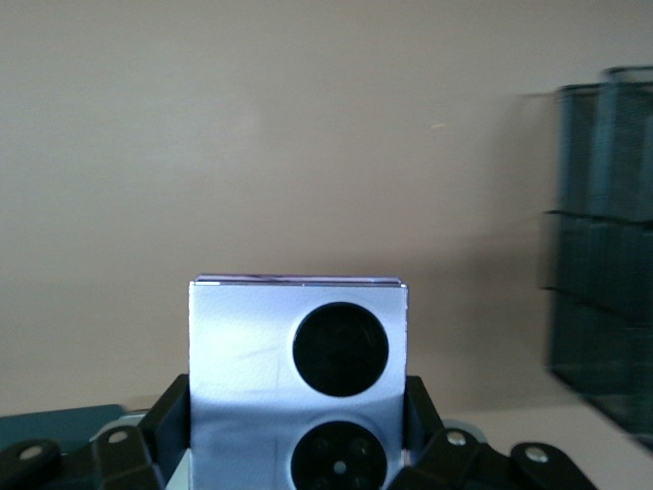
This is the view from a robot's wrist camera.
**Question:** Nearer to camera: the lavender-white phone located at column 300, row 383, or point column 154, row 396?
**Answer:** lavender-white phone located at column 300, row 383

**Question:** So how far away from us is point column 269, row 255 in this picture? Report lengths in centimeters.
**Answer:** 43.4

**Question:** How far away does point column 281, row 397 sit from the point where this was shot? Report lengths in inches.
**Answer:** 5.3

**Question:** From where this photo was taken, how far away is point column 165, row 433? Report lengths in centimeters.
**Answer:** 12.1

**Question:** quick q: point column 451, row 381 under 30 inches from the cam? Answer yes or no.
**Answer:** Yes.

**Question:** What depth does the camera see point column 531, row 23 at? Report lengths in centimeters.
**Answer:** 41.4

